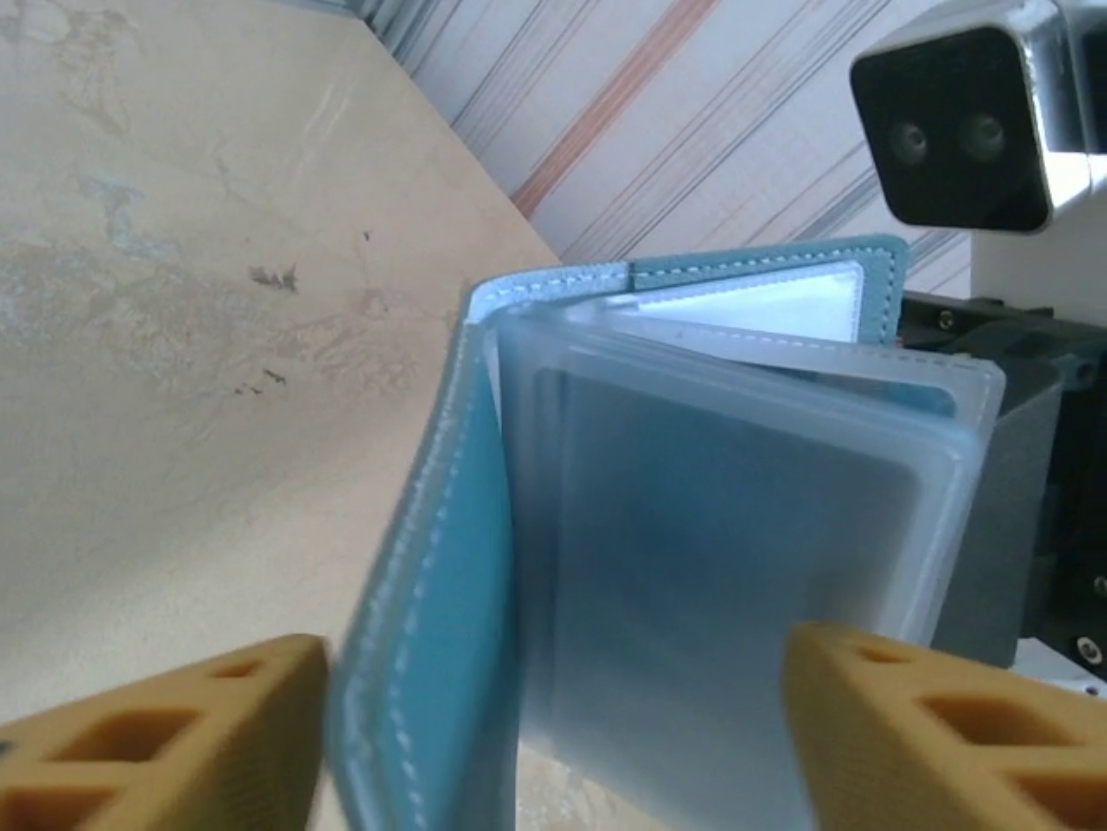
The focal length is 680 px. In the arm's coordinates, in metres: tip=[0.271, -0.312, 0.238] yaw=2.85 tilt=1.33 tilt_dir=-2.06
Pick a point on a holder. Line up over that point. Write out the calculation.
Holder: pixel (727, 572)
Spot straight below the gripper: below the image
Error right in the image: about 0.017 m
Error up in the image: about 0.011 m
Image right, in the arm's axes = (cos(yaw), sin(yaw)) = (cos(2.85), sin(2.85)) = (-0.958, 0.287)
Image up, in the arm's axes = (-sin(yaw), cos(yaw)) = (-0.287, -0.958)
Move = error right * image right + error up * image up = 0.017 * (-0.958, 0.287) + 0.011 * (-0.287, -0.958) = (-0.019, -0.006) m
New position = tip + move = (0.271, -0.312) + (-0.019, -0.006) = (0.252, -0.318) m
Length of the move = sqrt((-0.019)^2 + (-0.006)^2) = 0.01992 m
Already lined up (within 0.02 m)? 0.01992 < 0.02, so yes
